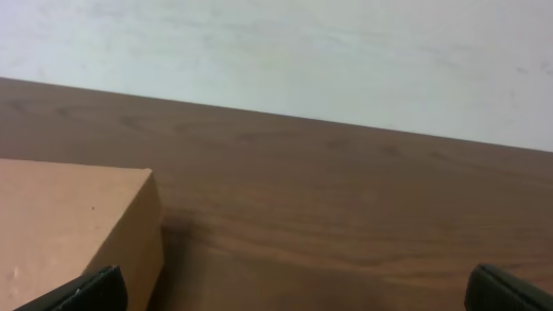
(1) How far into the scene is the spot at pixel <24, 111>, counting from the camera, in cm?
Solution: 56.6 cm.
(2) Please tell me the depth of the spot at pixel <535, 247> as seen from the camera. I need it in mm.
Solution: Looks like 363 mm.
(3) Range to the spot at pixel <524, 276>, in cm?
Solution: 32.5 cm or so.
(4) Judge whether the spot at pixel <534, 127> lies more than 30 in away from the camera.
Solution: No
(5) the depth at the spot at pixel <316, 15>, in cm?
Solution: I'd say 53.4 cm.
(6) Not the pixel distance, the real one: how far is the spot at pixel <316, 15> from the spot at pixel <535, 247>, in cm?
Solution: It's about 42.4 cm.
